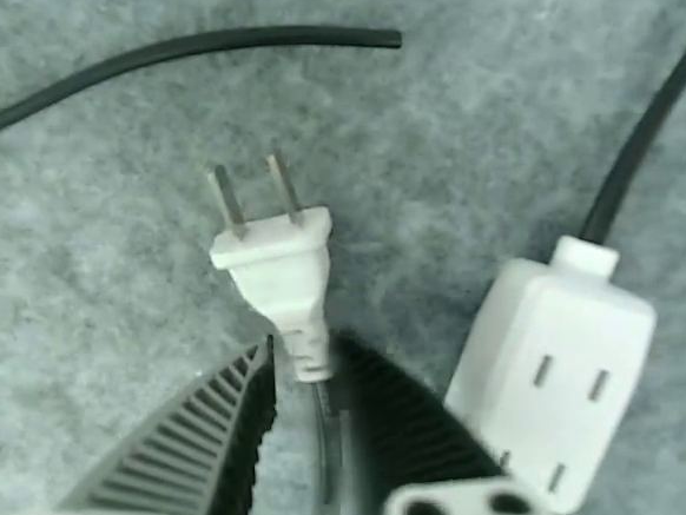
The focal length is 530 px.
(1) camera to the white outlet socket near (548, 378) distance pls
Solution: 108 mm
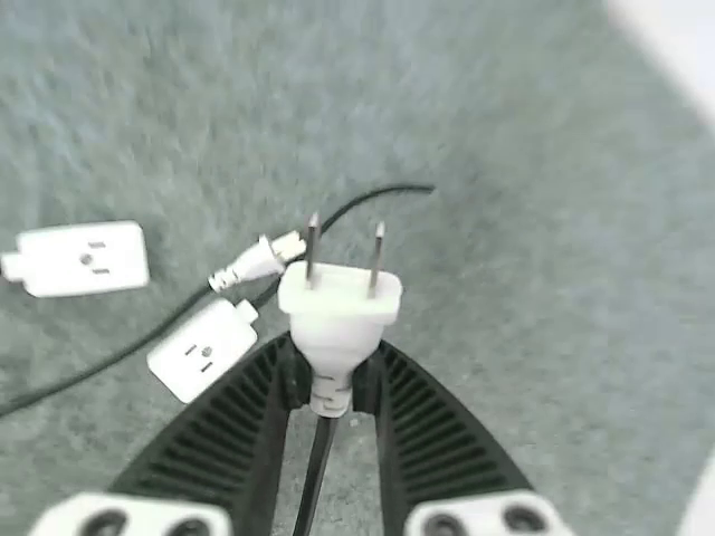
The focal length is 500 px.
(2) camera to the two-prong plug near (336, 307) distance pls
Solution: 102 mm
